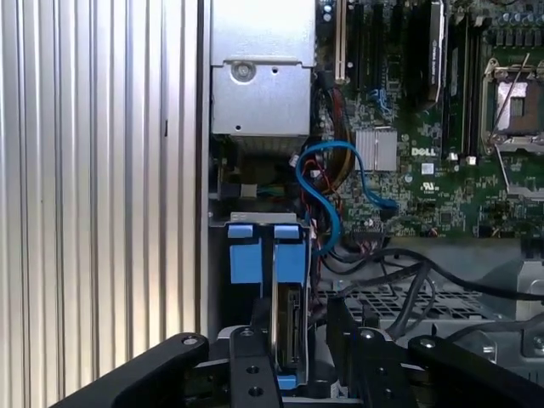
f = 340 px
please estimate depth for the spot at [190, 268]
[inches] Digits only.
15.0
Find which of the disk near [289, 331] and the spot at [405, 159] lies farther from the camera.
spot at [405, 159]
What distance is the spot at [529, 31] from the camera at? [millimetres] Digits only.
355
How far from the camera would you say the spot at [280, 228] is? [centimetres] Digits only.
22.5
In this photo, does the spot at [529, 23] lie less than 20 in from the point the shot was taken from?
Yes.
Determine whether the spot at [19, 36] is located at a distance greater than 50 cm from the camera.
No.
